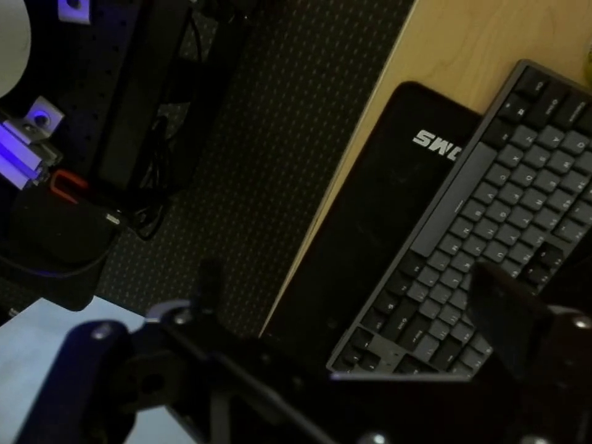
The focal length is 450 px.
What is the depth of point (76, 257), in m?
0.562
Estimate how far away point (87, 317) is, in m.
1.314
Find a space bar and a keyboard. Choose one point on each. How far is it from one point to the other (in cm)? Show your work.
Space bar: pixel (481, 158), depth: about 41.3 cm
Keyboard: pixel (558, 147), depth: about 39.9 cm
Difference across the image: about 6.2 cm
Depth difference = 41.3 - 39.9 = 1.4 cm
Straight-line distance = sqrt(difference across the image^2 + depth difference^2) = sqrt(6.2^2 + 1.4^2) = 6.4 cm
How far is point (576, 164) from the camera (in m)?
0.395
